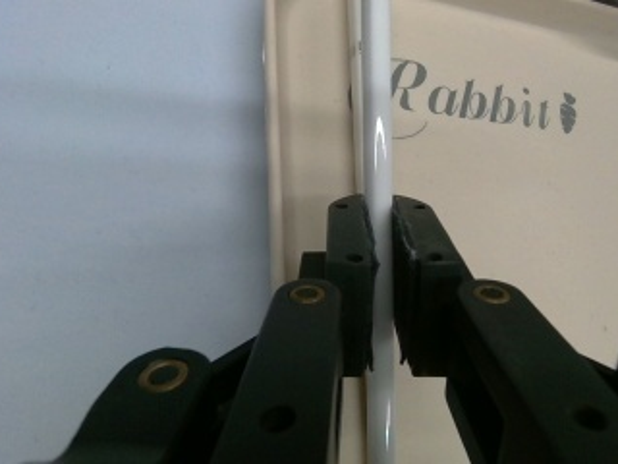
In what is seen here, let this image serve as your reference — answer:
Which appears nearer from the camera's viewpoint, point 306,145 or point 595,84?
point 306,145

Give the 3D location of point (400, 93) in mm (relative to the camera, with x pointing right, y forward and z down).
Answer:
(31, 137, -46)

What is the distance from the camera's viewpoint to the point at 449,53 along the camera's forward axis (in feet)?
0.484

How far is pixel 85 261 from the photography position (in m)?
0.103

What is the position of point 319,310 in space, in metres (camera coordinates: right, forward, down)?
(0.002, 0.069, 0.013)

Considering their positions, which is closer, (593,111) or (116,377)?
(116,377)

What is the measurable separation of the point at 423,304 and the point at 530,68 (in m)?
0.131

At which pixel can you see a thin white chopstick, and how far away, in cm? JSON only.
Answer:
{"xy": [379, 145], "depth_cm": 10.0}

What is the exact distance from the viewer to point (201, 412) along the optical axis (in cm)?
5.8

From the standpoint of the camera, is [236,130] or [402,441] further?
[236,130]

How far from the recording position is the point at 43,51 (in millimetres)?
112

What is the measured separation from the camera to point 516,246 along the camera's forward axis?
135mm

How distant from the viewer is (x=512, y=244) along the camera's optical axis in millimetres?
135

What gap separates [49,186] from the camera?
105 millimetres

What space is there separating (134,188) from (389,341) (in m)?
0.074

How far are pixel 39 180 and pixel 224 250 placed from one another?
4.5 cm

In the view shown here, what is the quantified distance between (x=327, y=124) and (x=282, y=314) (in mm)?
74

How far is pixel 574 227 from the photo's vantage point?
0.145 metres
